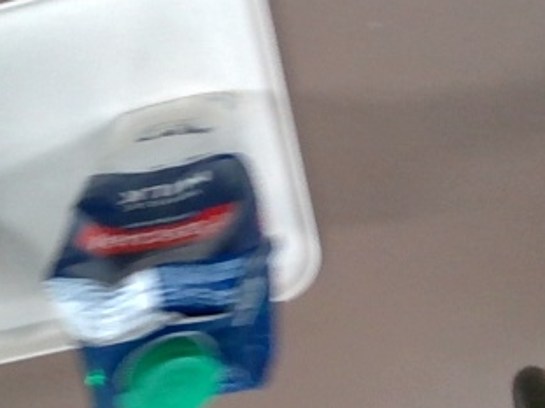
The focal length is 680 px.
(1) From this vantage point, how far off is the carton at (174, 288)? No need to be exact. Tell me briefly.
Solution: 22 centimetres.
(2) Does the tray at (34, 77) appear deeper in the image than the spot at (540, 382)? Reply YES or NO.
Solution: YES.
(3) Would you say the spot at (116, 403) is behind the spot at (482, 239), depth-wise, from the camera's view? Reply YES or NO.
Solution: NO.
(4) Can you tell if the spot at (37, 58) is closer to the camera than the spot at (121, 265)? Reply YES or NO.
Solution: NO.
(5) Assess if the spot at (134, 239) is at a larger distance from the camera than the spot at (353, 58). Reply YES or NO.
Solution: NO.
